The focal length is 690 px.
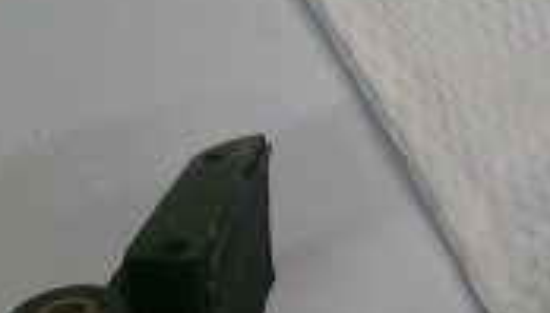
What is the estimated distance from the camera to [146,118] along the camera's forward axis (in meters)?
0.15

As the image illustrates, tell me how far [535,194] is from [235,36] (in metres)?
0.08

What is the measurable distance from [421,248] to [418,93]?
0.125 feet

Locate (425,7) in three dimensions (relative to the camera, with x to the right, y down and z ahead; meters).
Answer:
(0.038, -0.038, 0.172)

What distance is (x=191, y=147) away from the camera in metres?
0.14

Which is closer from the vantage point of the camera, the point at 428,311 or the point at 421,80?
the point at 428,311

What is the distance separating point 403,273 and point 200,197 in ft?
0.23

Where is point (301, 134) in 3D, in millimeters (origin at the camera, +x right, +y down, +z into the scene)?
(6, -5, 152)

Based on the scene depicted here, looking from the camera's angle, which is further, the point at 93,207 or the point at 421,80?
the point at 421,80

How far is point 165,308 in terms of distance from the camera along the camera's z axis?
0.07 meters

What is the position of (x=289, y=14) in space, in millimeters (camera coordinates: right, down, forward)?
(4, -33, 163)

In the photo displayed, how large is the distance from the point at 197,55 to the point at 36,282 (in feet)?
0.19

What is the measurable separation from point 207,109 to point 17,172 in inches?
1.52

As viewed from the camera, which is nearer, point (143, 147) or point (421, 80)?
point (143, 147)

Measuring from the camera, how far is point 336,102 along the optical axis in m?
0.16

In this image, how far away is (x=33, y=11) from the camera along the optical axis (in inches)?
5.87

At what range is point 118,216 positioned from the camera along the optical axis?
0.14 meters

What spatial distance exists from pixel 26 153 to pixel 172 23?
42mm

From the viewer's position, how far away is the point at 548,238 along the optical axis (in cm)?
15.2

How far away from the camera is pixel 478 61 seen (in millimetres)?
170

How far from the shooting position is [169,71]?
0.494 ft
